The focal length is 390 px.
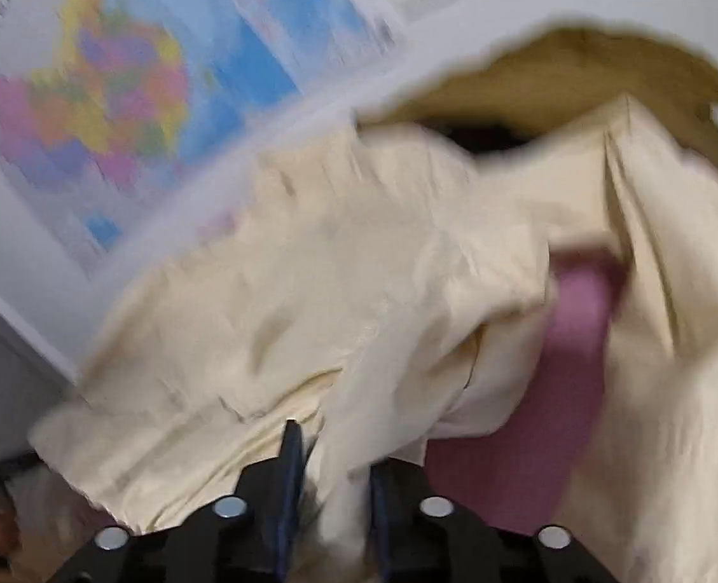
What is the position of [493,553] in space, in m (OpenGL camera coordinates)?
(0.026, -0.047, -0.058)

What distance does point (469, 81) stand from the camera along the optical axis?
404 millimetres

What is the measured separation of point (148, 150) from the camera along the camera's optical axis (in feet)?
1.944

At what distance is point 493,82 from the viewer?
0.380m

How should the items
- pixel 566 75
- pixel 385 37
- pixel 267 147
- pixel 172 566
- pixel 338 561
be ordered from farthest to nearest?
1. pixel 267 147
2. pixel 385 37
3. pixel 566 75
4. pixel 338 561
5. pixel 172 566

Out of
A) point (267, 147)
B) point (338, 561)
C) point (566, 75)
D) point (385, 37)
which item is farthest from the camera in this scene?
point (267, 147)

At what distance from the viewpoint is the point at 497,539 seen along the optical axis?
0.062 m

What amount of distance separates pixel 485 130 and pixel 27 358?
174.4cm

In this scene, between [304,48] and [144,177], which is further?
[144,177]

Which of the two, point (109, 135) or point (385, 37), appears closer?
point (385, 37)

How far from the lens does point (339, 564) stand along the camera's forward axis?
3.06 inches

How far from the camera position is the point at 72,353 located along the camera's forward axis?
4.044 feet

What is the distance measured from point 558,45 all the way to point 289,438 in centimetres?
47.8

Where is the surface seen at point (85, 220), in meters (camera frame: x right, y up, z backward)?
(-0.612, 0.183, -0.732)

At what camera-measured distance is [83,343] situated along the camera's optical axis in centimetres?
114.4

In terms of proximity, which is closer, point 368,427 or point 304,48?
point 368,427

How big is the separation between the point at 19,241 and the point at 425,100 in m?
1.132

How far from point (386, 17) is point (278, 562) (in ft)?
1.719

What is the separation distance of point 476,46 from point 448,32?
38 millimetres

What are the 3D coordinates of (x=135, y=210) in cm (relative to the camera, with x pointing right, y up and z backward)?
(-44.2, 17.6, -69.2)

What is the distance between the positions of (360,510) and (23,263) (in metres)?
1.329

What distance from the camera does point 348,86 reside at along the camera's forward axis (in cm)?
47.8

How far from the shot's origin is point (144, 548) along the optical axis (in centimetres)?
6.0
